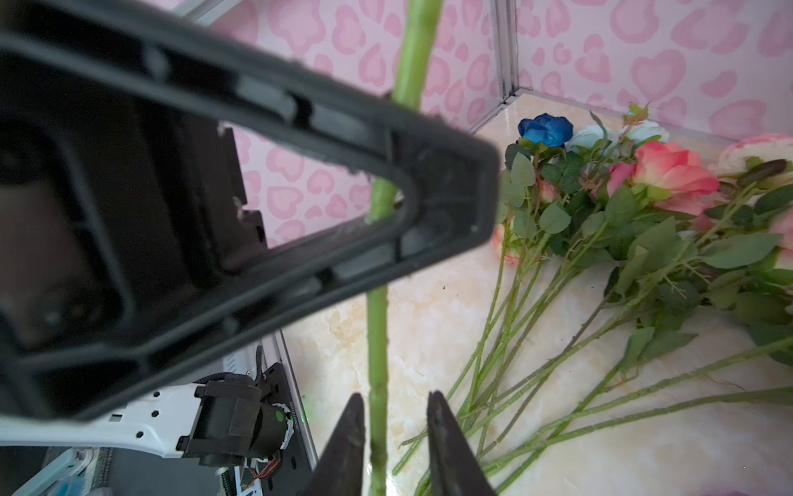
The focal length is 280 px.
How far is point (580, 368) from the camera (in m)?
0.323
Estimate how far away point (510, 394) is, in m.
0.337
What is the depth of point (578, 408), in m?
0.294
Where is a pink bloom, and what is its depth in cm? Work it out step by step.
Pixel: (670, 169)
Edge pixels: (670, 192), (683, 149)
Size in pixels = sqrt((683 - 670)**2 + (192 - 149)**2) = 45 px
True size ~ 4.8 cm
Distance = focal length * true size / size in pixels = 280 * 4.8 / 45 = 29.9 cm
